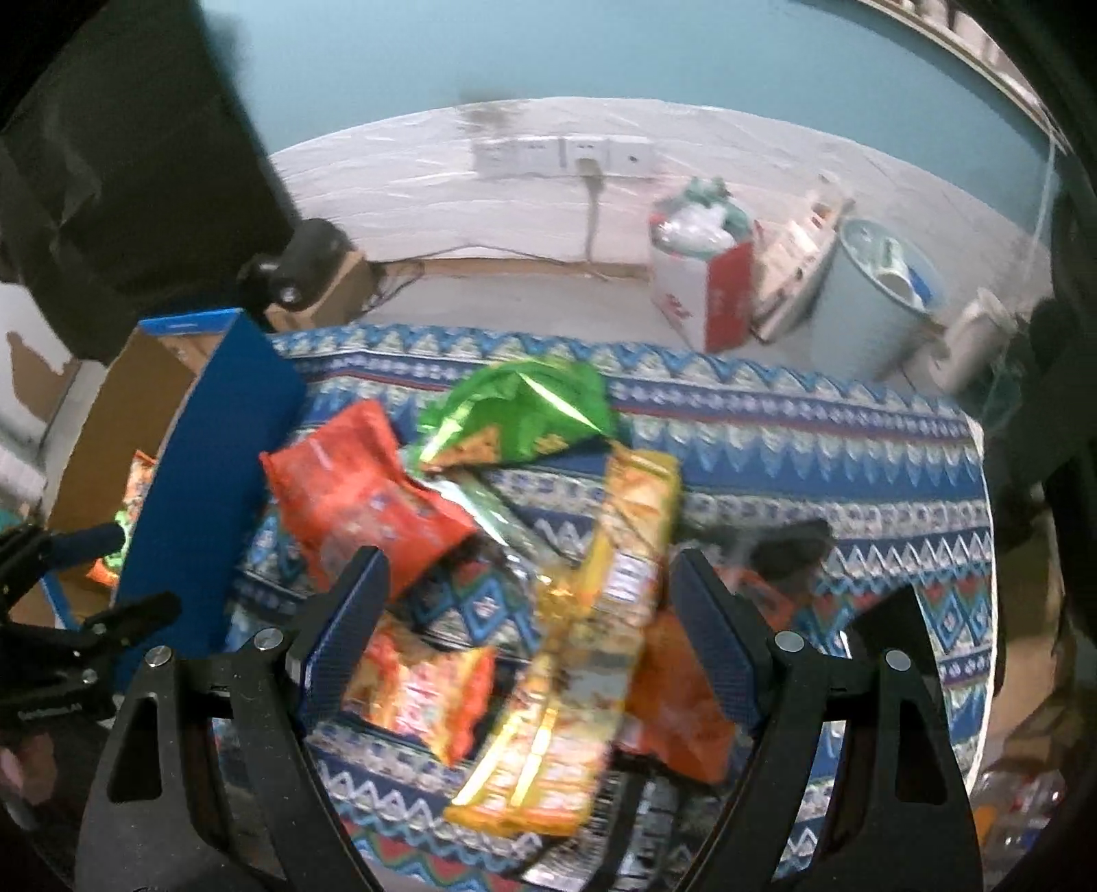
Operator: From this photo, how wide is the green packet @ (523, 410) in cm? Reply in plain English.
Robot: The green packet @ (523, 410) is roughly 6.8 centimetres across.
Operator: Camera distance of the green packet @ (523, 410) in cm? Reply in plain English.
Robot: The depth at the green packet @ (523, 410) is 26.1 centimetres.
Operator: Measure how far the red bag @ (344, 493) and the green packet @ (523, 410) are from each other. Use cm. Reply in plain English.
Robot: In the real scene, the red bag @ (344, 493) and the green packet @ (523, 410) are separated by 12.4 centimetres, point to point.
